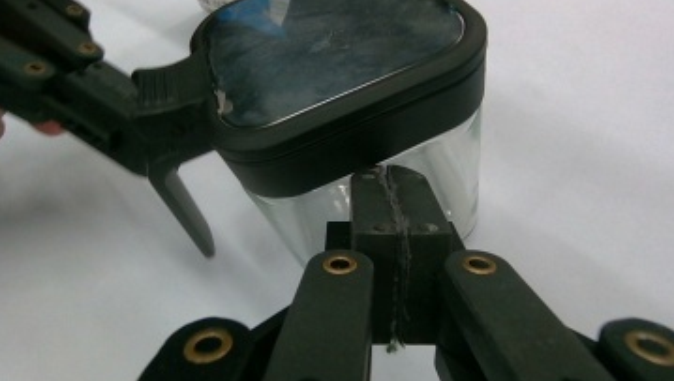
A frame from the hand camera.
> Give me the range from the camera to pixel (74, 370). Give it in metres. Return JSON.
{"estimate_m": 0.167}
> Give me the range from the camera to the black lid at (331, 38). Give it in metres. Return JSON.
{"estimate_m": 0.096}
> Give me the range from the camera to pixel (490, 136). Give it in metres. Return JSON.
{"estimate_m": 0.184}
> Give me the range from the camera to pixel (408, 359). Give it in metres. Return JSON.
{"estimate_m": 0.138}
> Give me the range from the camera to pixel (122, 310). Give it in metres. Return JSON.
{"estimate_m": 0.178}
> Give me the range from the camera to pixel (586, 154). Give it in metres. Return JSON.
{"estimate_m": 0.165}
